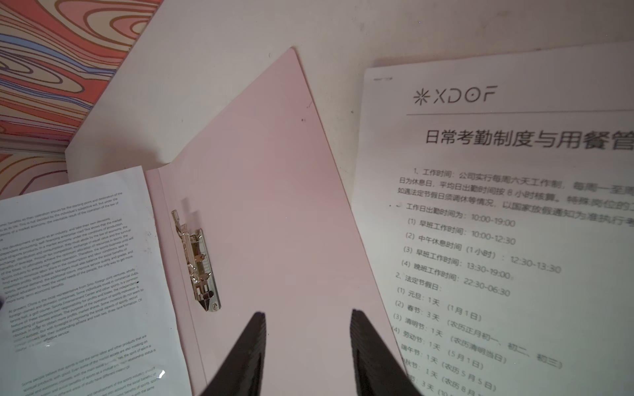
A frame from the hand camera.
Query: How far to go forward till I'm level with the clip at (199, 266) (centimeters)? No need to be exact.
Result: 16
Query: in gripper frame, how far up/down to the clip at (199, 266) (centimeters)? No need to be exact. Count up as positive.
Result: -12
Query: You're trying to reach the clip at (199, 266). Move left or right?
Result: left
